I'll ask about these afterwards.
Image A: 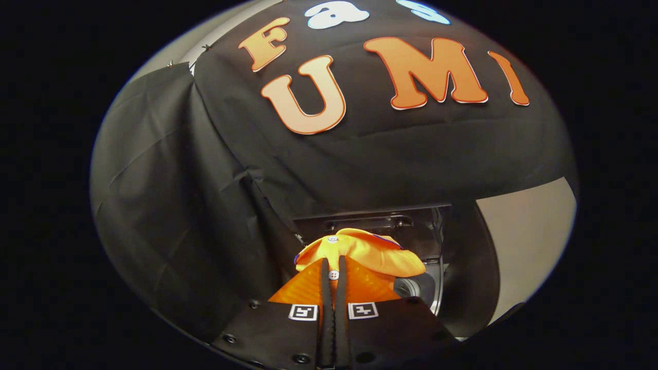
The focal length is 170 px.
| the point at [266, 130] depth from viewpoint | 68 cm |
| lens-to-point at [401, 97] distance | 43 cm |
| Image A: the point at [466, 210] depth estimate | 62 cm |
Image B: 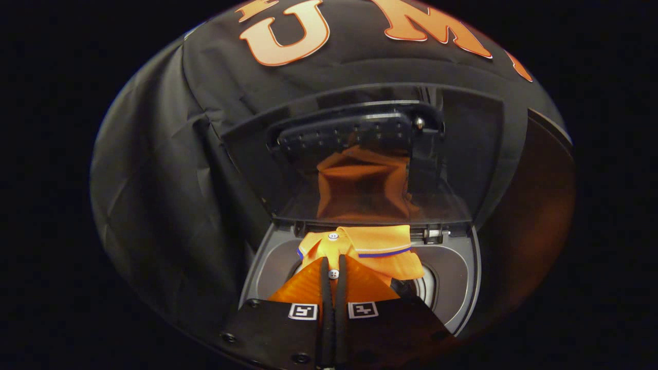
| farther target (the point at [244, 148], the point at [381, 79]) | the point at [381, 79] |
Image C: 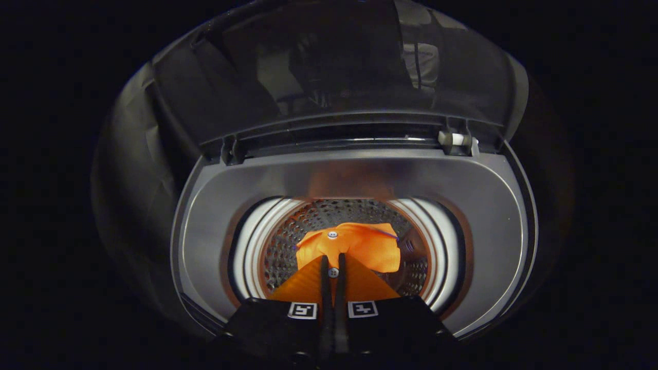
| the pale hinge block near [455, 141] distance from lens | 11 cm |
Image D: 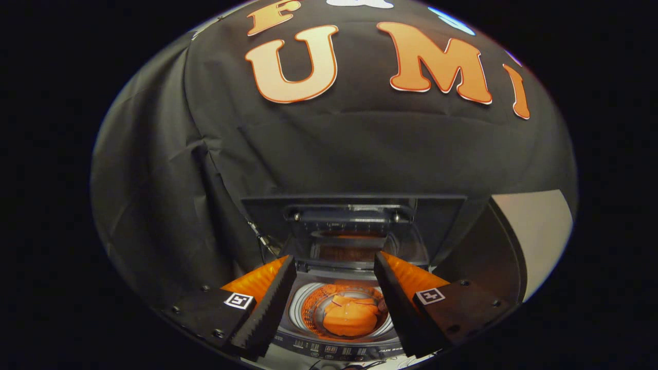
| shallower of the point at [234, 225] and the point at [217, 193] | the point at [217, 193] |
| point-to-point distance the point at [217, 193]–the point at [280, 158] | 33 cm |
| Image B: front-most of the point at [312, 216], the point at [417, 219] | the point at [417, 219] |
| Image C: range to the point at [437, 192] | 16 cm |
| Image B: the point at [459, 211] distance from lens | 19 cm |
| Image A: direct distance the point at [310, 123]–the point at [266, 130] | 23 cm |
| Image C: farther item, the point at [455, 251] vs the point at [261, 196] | the point at [261, 196] |
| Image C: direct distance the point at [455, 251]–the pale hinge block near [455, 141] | 13 cm |
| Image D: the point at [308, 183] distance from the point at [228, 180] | 35 cm |
